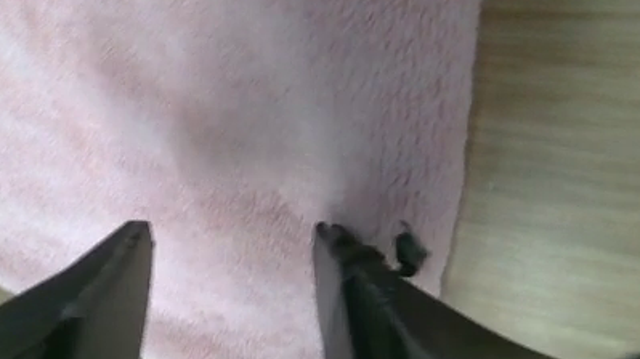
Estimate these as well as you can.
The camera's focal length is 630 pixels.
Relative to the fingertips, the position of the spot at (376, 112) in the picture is higher.
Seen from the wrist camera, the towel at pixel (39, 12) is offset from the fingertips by 1.9 inches to the left.
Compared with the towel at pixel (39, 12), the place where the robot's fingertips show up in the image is lower.
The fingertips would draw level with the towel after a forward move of 1.8 inches.
